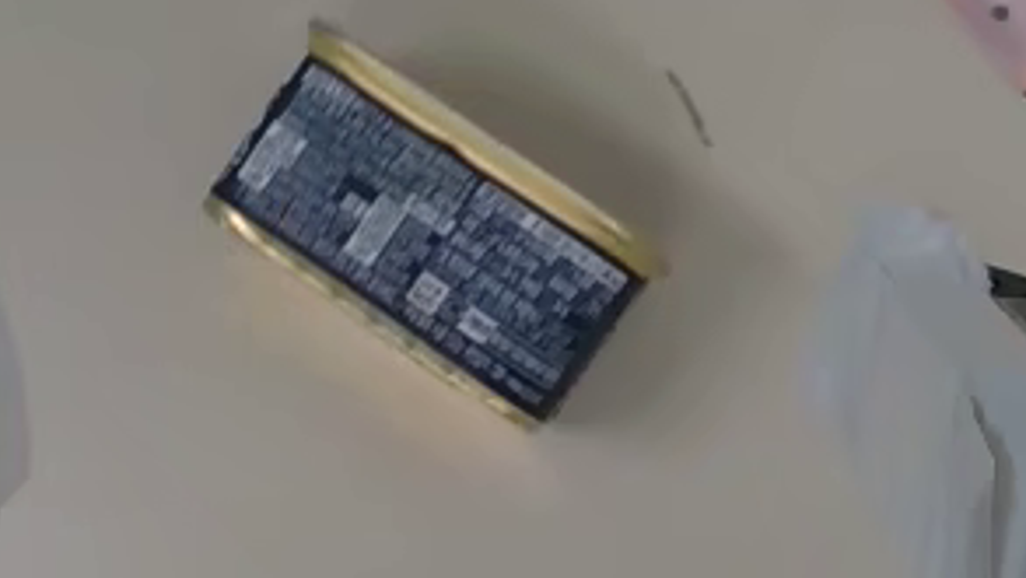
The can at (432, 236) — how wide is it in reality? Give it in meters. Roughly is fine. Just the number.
0.05
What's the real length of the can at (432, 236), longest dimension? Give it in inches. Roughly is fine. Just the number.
4
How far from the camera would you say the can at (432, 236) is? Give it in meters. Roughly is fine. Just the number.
0.30
